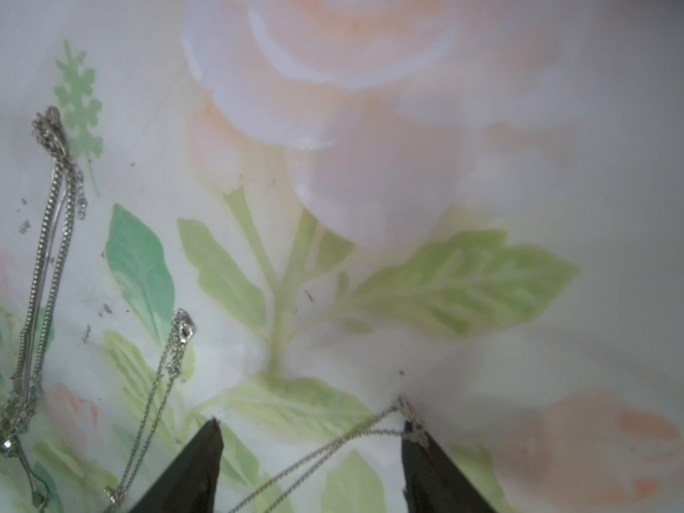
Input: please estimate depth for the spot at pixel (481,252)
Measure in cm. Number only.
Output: 8
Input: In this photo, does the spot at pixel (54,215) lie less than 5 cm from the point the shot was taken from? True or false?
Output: False
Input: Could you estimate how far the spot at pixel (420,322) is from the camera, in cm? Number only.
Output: 9
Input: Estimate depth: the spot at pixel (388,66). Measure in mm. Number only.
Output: 79
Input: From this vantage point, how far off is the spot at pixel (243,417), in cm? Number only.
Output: 11
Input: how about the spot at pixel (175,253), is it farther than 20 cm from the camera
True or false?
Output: False
